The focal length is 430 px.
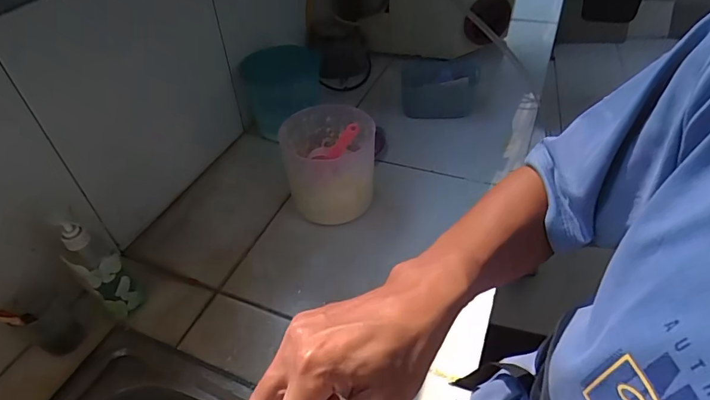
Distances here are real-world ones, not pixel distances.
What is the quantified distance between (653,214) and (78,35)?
92.5cm

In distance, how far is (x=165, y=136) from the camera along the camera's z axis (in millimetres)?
996

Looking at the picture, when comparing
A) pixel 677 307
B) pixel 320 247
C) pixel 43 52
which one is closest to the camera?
pixel 677 307

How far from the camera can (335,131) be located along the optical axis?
0.796 meters

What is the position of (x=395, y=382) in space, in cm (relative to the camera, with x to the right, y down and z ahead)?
(2.2, 10.1, 23.5)

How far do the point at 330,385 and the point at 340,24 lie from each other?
3.313ft

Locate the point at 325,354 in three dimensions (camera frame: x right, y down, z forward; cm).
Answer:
(-1.6, 8.3, 22.5)

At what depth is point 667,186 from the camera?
24.9cm

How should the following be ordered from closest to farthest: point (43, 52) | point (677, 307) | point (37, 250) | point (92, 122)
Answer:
1. point (677, 307)
2. point (37, 250)
3. point (43, 52)
4. point (92, 122)

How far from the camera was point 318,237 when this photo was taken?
0.737 metres

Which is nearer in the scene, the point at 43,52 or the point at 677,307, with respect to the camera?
the point at 677,307

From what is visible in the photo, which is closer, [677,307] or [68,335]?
[677,307]

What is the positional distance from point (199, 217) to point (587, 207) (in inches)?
26.04

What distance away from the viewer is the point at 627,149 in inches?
11.76

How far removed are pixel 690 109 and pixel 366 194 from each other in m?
0.546

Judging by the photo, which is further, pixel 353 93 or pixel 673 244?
pixel 353 93

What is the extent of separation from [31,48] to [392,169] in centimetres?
74.3

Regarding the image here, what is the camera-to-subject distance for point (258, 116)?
93.2 cm

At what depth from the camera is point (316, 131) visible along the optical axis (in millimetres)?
797

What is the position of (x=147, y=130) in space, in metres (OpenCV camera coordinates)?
(-0.495, -0.164, 0.991)

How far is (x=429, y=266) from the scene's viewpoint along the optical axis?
29.5 centimetres

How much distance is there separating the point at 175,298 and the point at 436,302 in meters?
0.519

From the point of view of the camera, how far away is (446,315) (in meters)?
0.267
